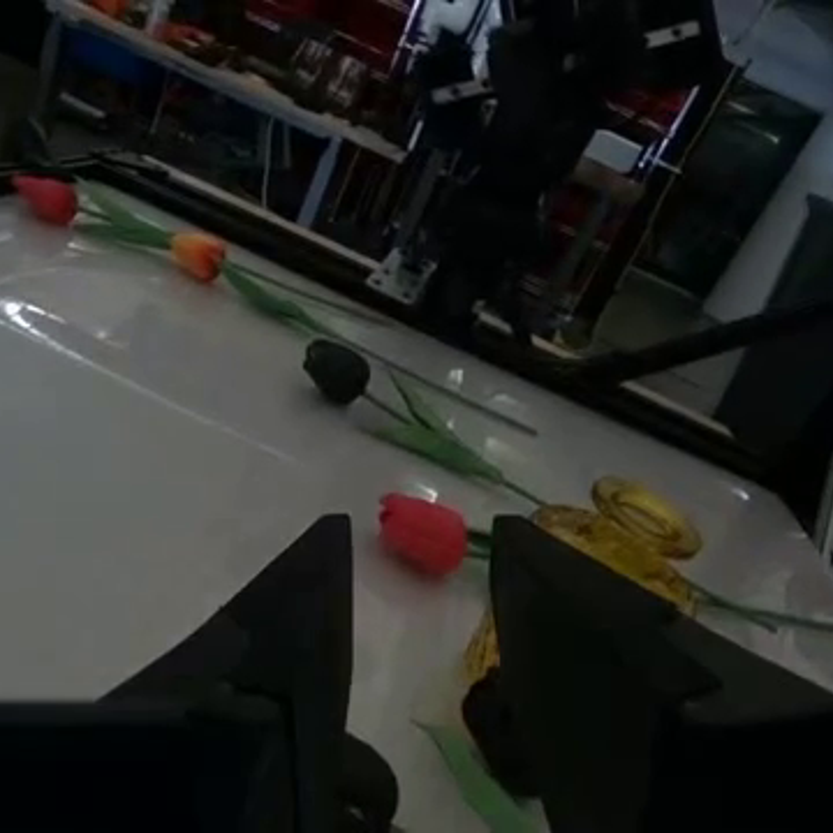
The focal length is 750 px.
(1) Looking at this wrist-camera photo, should the end effector go up or down to be pointed right at the leaf at (482,794)? Reply in plain English.
Solution: I'd say down.
(2) How far must I push the gripper forward so the fingertips line up with the leaf at (482,794) (millimeters)? Reply in plain English.
Solution: Roughly 96 mm.
(3) tcp to the red flower at (426,542) along the approach axis, how far
[millimeters] Reply in plain English.
Solution: 229 mm in the pointing direction.
(4) Need to know: does aligning with the red flower at (426,542) require a leftward move of the jaws? Reply YES or NO.
Solution: NO
